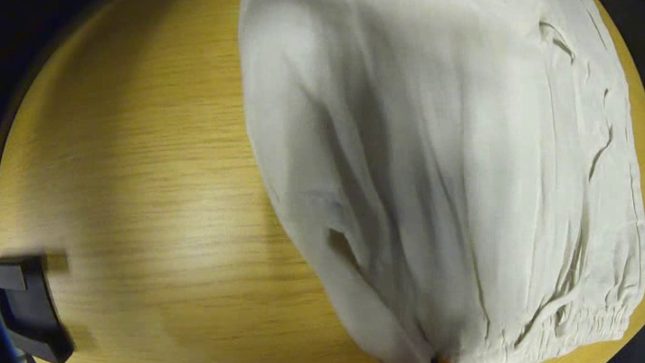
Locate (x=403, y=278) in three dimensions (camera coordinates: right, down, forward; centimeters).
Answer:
(3.3, 4.7, 11.3)

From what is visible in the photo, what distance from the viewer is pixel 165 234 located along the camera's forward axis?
0.11m

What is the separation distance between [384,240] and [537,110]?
0.445 ft

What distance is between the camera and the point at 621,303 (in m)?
0.14

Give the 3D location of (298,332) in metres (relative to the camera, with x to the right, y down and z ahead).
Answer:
(-0.015, 0.074, 0.113)

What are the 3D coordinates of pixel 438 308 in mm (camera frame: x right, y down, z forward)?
(52, 66, 113)

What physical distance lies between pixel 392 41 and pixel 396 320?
0.490 feet

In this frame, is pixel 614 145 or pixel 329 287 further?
pixel 614 145

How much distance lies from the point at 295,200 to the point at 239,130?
0.148ft

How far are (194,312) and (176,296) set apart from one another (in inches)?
0.44

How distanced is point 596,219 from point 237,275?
0.24 meters

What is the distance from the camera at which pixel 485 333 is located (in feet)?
0.38

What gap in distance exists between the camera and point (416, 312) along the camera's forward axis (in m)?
0.11

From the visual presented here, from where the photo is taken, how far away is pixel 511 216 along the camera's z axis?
12.7 centimetres

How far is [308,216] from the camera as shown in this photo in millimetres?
111

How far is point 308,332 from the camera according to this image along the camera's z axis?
114 mm

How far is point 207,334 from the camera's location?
0.345 feet

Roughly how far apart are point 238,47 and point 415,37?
8.8 centimetres

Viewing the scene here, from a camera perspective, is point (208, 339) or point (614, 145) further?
point (614, 145)

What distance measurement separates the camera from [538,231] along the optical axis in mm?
129
